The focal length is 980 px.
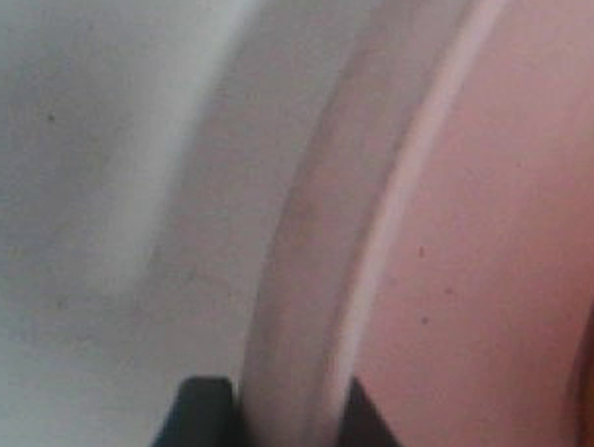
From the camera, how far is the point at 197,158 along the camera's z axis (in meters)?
0.188

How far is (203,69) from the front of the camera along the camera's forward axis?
0.186 m

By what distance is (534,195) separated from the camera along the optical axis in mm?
166

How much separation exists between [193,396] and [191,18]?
94 mm

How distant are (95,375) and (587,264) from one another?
0.092 m

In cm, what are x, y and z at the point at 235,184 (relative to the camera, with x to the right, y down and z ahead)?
(-1.2, -0.8, 19.2)

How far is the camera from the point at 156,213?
0.186 metres

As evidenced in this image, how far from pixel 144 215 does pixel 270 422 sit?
0.085m

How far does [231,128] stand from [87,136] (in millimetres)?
29

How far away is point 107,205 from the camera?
180 millimetres

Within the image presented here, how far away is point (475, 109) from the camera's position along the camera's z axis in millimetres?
155

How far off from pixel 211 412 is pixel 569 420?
9.4cm

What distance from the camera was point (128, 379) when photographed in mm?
190

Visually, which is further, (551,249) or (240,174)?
(240,174)

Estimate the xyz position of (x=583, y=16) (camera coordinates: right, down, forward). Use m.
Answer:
(0.046, -0.034, 0.161)

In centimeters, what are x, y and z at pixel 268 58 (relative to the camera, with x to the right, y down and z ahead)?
(-0.6, -3.3, 19.4)

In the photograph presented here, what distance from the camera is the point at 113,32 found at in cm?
17.4

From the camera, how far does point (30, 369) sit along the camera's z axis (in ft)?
0.583

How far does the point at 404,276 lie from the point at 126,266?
58 mm
